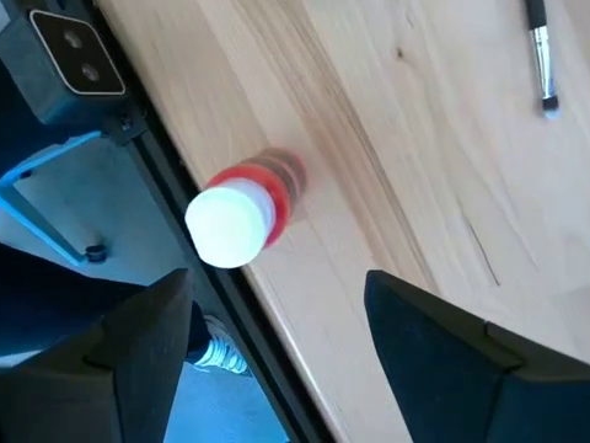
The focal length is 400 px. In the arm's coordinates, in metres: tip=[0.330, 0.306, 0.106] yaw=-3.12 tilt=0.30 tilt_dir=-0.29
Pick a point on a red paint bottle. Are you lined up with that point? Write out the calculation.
Red paint bottle: pixel (241, 220)
Spot straight below the gripper: (325, 198)
Error right in the image: about -0.017 m
Error up in the image: about 0.012 m, after correcting for the viewing angle (in raw pixels, the point is below the landing spot)
Image right, in the arm's axes = (cos(yaw), sin(yaw)) = (cos(-3.12), sin(-3.12)) = (-1.000, -0.022)
Image up, in the arm's axes = (-sin(yaw), cos(yaw)) = (0.022, -1.000)
Move = error right * image right + error up * image up = -0.017 * (-1.000, -0.022) + 0.012 * (0.022, -1.000) = (0.017, -0.012) m
Target = tip + move = (0.330, 0.306) + (0.017, -0.012) = (0.347, 0.294) m
Distance to move = sqrt(0.017^2 + (-0.012)^2) = 0.021 m
Lined up (within 0.02 m)? 0.021 >= 0.02, so no
